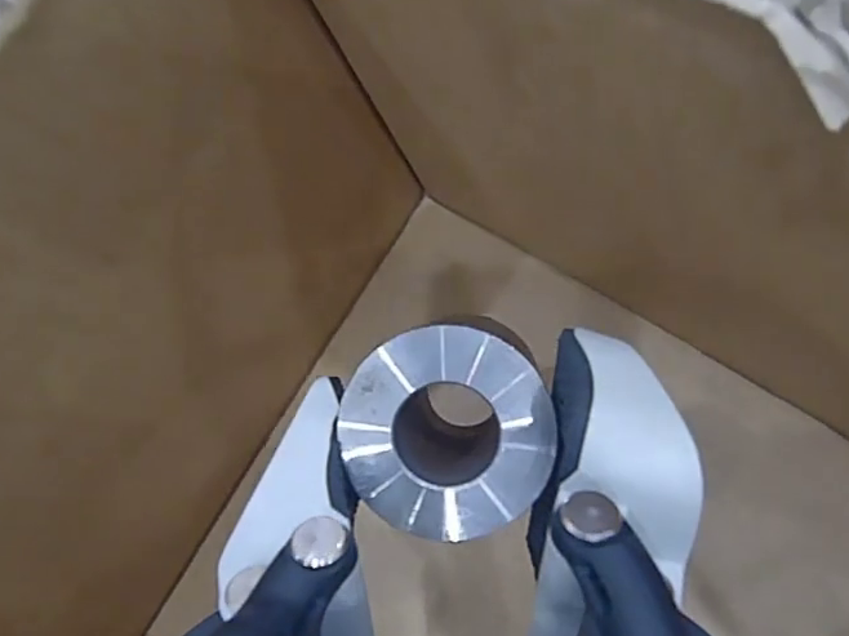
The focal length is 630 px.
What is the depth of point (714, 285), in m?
0.143
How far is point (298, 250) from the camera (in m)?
0.177
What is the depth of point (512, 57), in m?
0.101
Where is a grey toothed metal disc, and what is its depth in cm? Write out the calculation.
Location: (419, 385)
Edges: (408, 330), (486, 533)
Span in pixels = √((486 − 408)² + (533 − 330)²) = 217 px
Real span ≈ 3.6 cm
Depth = focal length × real span ÷ span in pixels = 630 × 3.6 ÷ 217 = 10.5 cm
